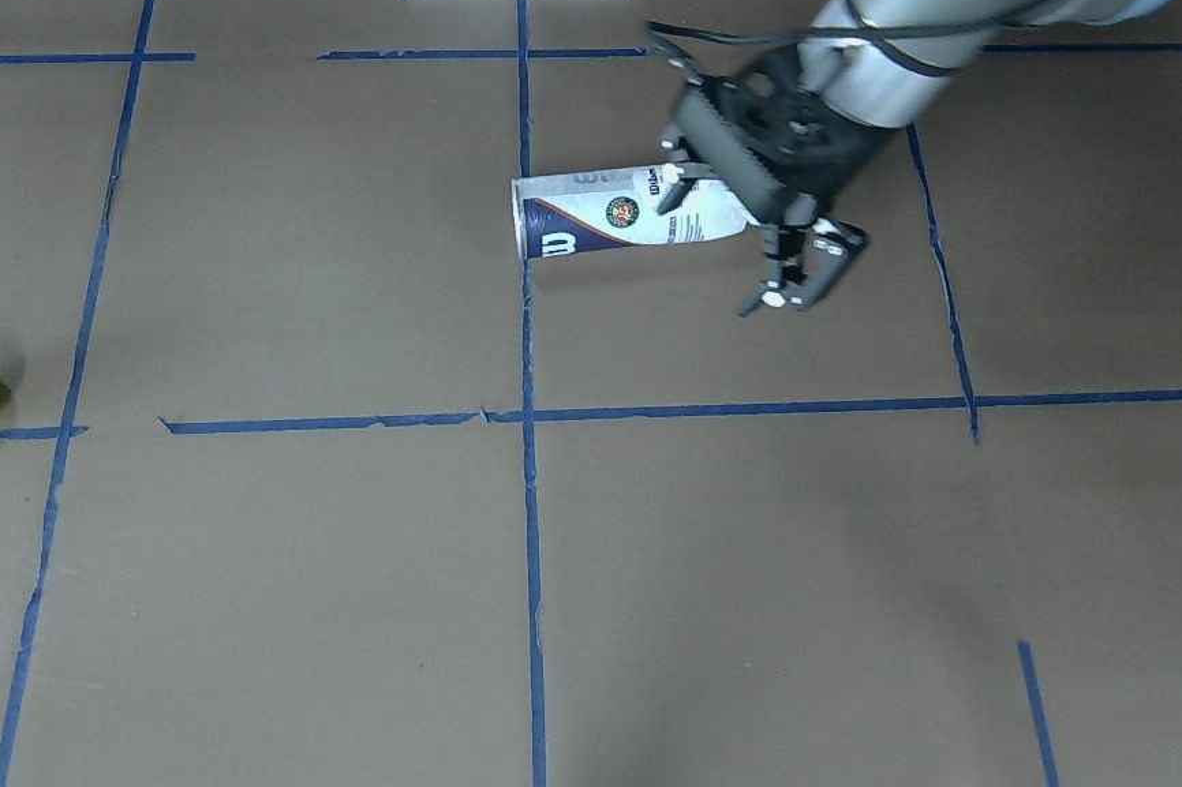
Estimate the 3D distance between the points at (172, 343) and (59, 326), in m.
0.104
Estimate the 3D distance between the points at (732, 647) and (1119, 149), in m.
0.654
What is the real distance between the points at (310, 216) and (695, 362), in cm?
39.4
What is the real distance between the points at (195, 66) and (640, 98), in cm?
45.8
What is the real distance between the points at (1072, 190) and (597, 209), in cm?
49.6
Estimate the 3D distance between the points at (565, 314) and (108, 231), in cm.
43.9
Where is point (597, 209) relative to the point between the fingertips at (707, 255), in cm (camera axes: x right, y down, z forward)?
-7.6, -5.1, 18.6
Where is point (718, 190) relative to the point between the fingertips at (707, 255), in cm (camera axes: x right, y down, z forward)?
3.4, -6.9, 19.9
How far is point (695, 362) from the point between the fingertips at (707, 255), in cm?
22.1
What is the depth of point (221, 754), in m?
0.715
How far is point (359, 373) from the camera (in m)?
0.843
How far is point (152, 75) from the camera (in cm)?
96.4
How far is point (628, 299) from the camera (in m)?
0.884
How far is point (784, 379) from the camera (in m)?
0.859
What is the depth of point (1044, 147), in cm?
97.4
